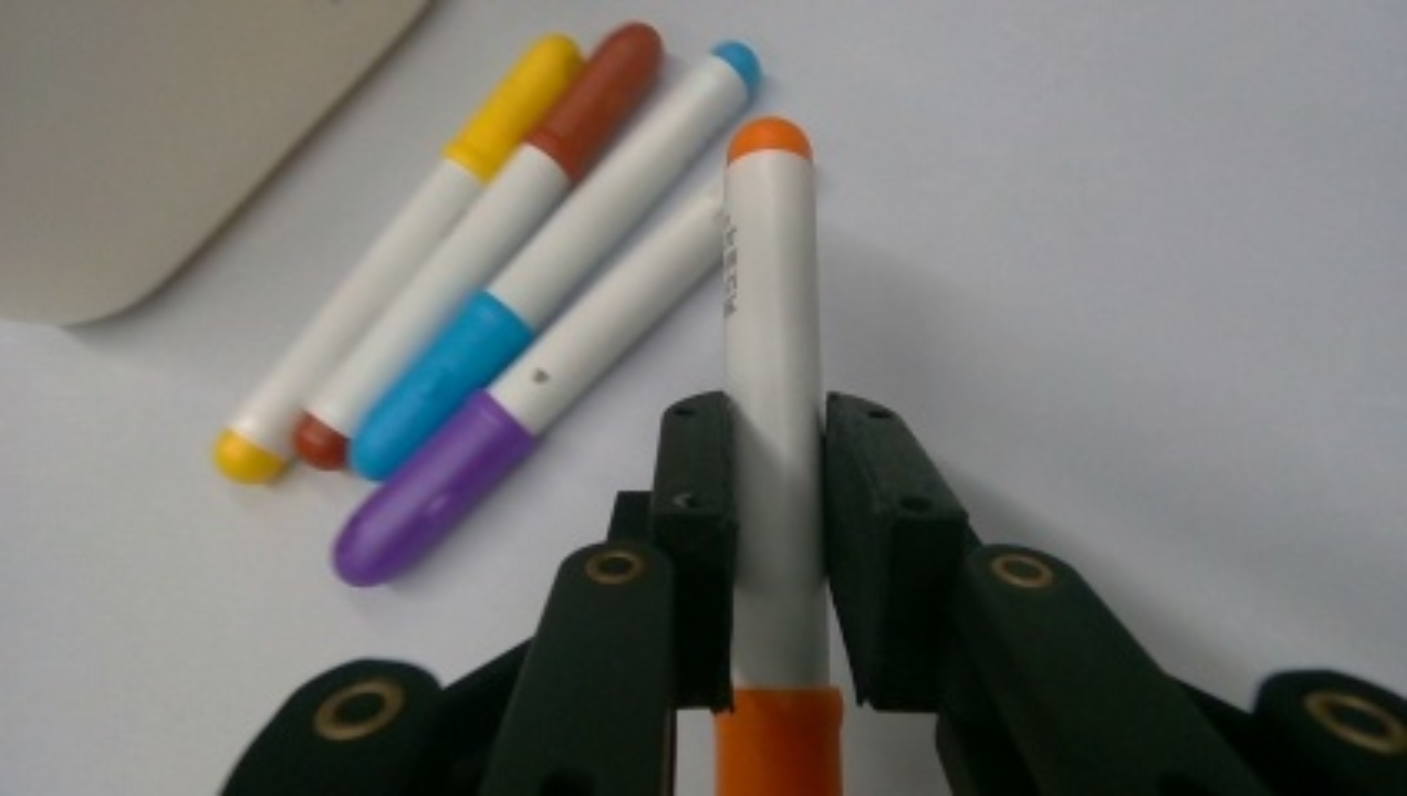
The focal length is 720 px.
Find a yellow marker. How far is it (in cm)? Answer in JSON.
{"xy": [257, 439], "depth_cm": 16.1}
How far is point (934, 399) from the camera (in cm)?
15.1
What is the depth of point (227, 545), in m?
0.17
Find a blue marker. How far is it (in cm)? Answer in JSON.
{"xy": [499, 320], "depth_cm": 16.1}
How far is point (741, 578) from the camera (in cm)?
9.0
